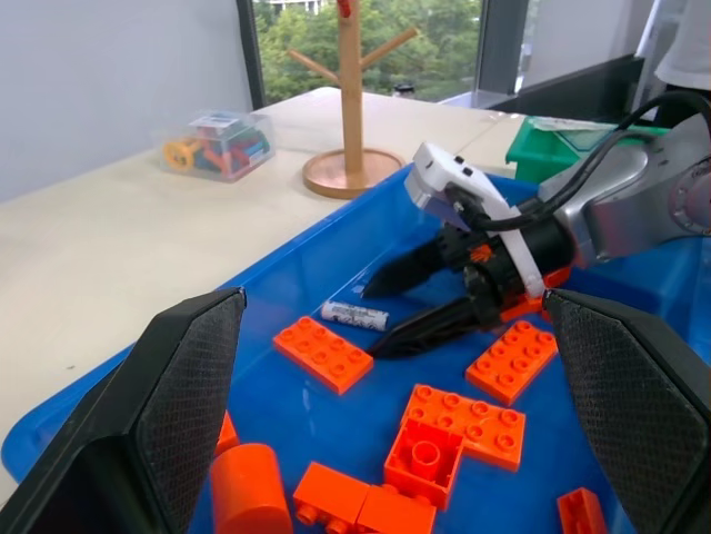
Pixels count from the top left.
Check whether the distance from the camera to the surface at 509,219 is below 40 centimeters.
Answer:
yes
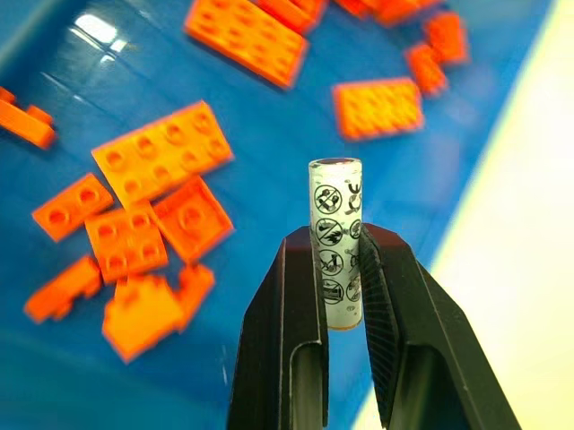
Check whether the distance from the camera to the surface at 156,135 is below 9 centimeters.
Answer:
no
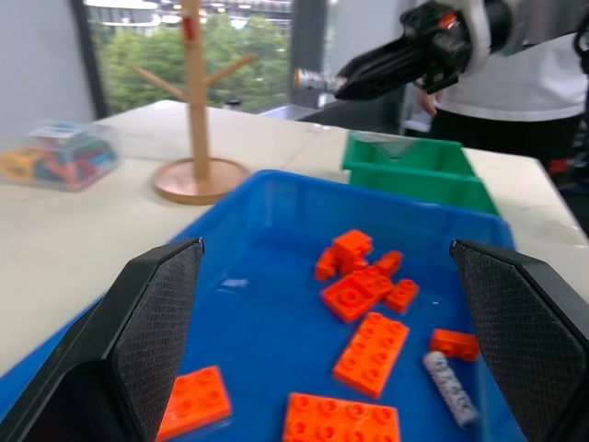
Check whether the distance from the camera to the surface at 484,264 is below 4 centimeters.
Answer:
no
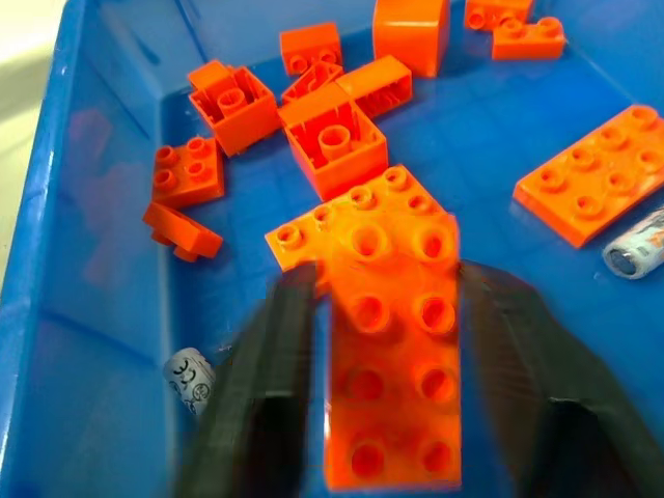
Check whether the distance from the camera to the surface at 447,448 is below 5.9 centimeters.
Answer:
no
